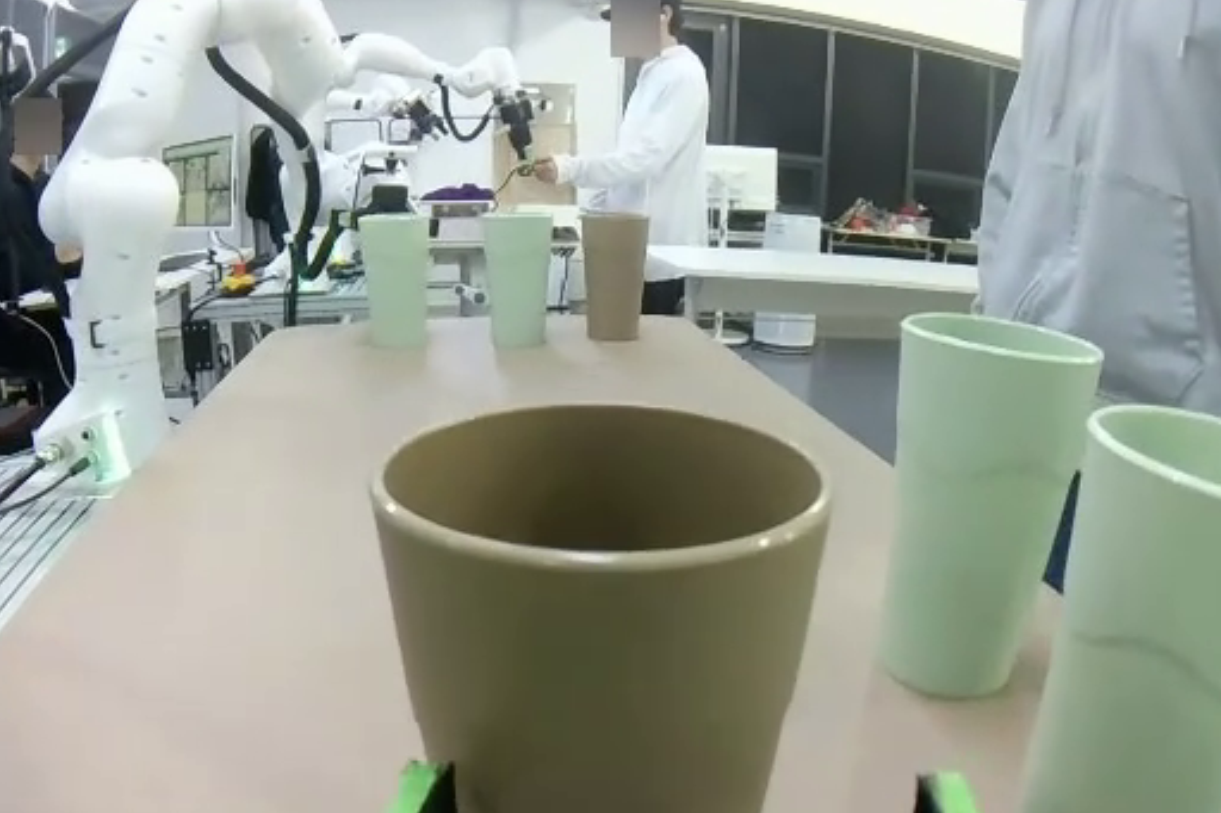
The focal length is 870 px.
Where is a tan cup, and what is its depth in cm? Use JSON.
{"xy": [604, 566], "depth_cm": 10.8}
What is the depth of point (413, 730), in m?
0.331
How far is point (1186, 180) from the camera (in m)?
0.550
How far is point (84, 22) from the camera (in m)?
3.897
